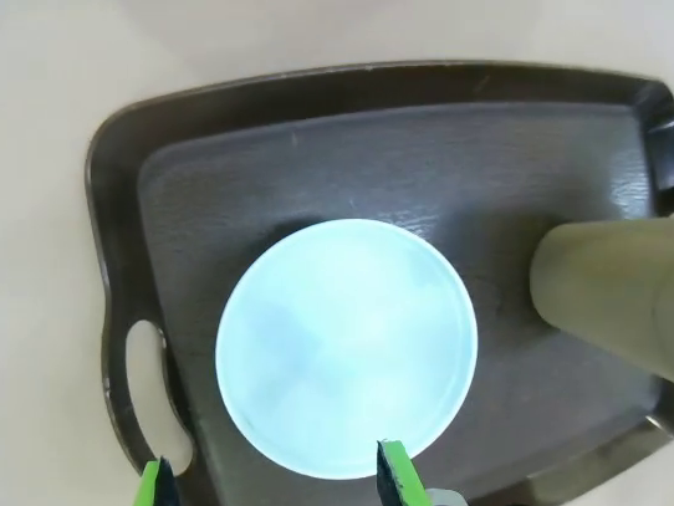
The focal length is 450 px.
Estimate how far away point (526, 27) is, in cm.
23.0
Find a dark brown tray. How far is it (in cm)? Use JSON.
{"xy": [340, 149], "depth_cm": 22.4}
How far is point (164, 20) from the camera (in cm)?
19.9
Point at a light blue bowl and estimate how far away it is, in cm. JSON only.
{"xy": [347, 345], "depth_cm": 20.1}
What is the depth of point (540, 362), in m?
0.27
